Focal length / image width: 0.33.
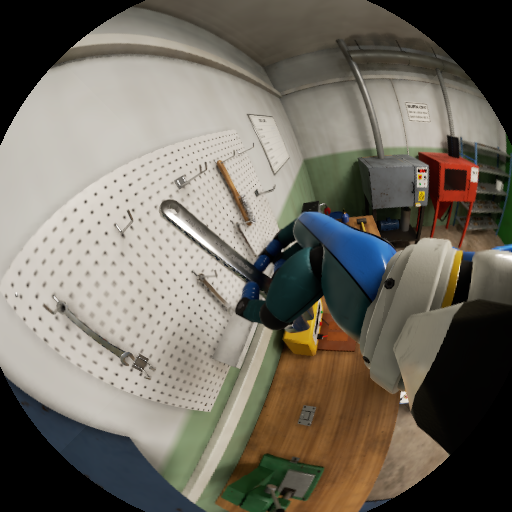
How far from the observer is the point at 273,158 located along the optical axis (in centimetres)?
100.3

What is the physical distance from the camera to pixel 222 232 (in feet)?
1.672

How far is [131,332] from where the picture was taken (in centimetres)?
24.0

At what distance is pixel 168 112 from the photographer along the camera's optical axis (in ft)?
1.076

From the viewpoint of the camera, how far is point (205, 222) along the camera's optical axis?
1.471 feet

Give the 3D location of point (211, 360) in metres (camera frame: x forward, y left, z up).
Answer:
(0.413, 0.130, -0.305)

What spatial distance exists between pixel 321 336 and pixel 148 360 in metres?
0.775

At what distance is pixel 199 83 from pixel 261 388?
57.88 inches

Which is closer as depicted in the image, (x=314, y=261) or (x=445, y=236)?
(x=314, y=261)

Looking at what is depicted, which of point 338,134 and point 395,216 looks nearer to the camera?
point 338,134

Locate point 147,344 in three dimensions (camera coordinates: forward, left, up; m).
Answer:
(0.264, 0.226, -0.184)

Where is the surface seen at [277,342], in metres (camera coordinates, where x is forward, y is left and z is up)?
(0.868, -0.123, -0.495)

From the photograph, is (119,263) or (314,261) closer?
(314,261)

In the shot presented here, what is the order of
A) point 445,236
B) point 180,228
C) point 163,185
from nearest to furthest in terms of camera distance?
point 180,228
point 163,185
point 445,236

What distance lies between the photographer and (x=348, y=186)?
2151 mm

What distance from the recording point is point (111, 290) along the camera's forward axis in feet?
0.722

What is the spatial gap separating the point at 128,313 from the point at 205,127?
628 millimetres

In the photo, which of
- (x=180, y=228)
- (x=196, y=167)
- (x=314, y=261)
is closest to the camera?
(x=314, y=261)

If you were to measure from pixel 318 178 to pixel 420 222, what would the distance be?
165.0 centimetres

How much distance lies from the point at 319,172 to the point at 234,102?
6.319 ft

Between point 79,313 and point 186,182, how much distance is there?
0.360 metres

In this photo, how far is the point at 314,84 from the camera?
1.244 metres

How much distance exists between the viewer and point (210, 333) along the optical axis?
42.7 cm
